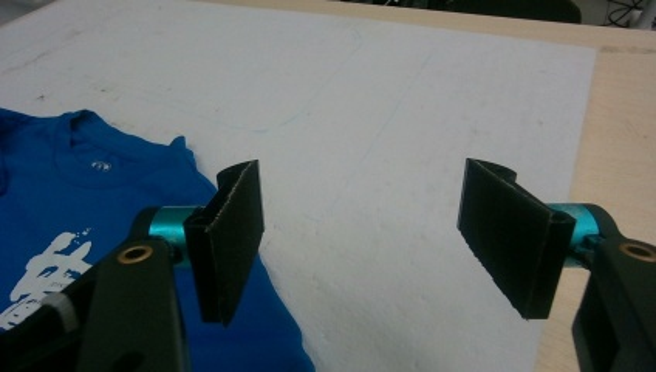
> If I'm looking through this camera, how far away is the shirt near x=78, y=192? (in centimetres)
25.0
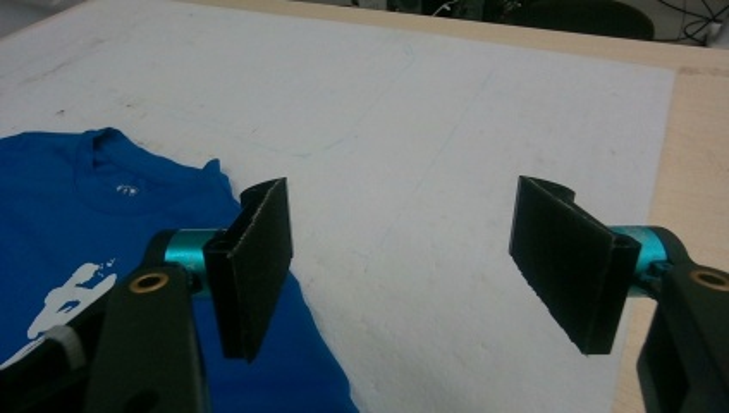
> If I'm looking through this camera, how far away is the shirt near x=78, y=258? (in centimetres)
23.3
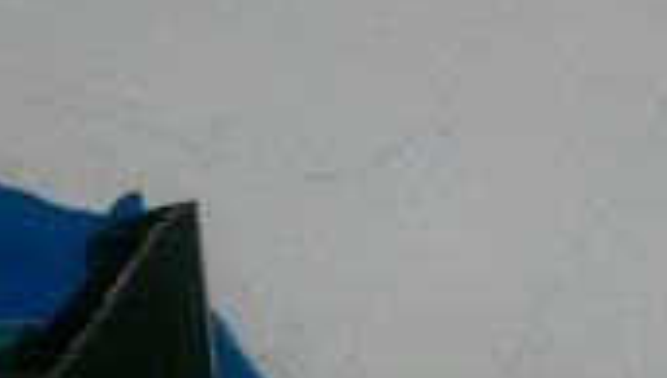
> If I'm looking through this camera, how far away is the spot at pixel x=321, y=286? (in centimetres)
24.6
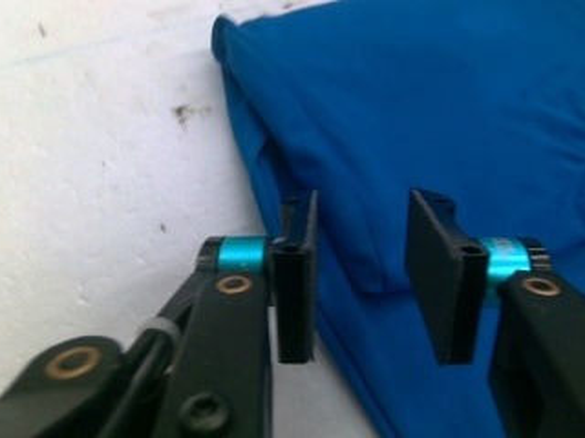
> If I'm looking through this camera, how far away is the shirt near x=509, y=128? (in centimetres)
16.4
